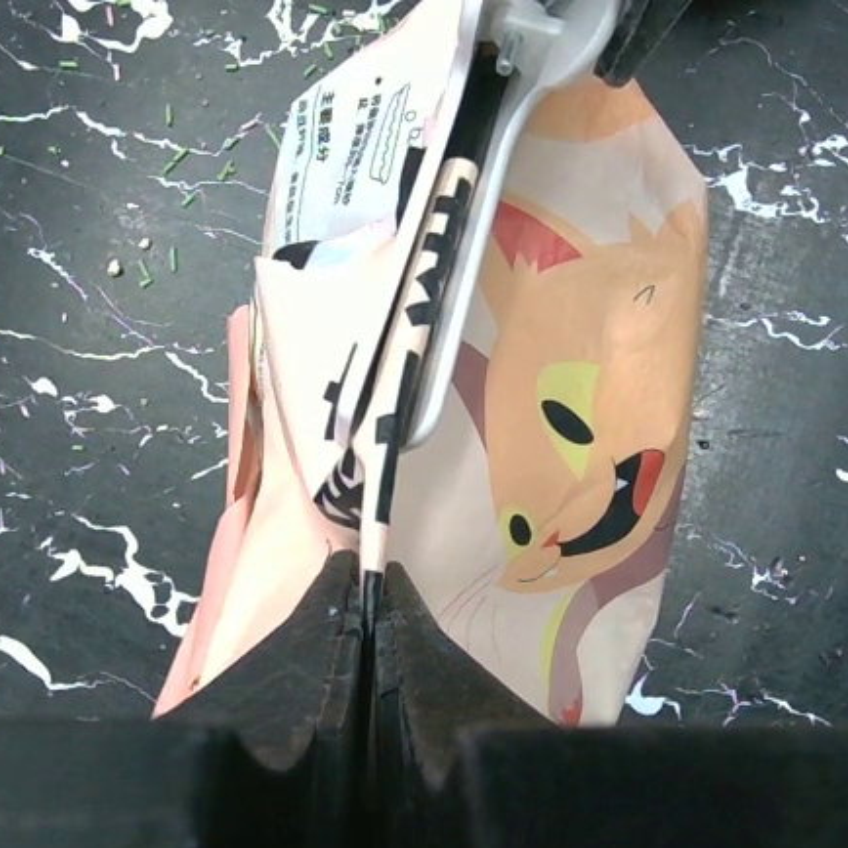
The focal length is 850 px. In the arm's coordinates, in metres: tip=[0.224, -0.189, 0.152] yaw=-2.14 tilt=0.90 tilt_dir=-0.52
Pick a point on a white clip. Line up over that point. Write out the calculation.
White clip: pixel (550, 38)
Spot straight below the gripper: (398, 539)
Gap right in the picture ≈ 0.028 m
Gap up in the picture ≈ 0.082 m
Picture right, in the arm's axes = (cos(yaw), sin(yaw)) = (cos(-2.14), sin(-2.14)) = (-0.539, -0.842)
Picture up, in the arm's axes = (-sin(yaw), cos(yaw)) = (0.842, -0.539)
Move = gap right × picture right + gap up × picture up = 0.028 × (-0.539, -0.842) + 0.082 × (0.842, -0.539) = (0.054, -0.068) m
New position = tip + move = (0.224, -0.189) + (0.054, -0.068) = (0.278, -0.257) m
Length of the move = √(0.054² + (-0.068)²) = 0.087 m
Already lined up (within 0.02 m)? 0.087 ≥ 0.02, so no
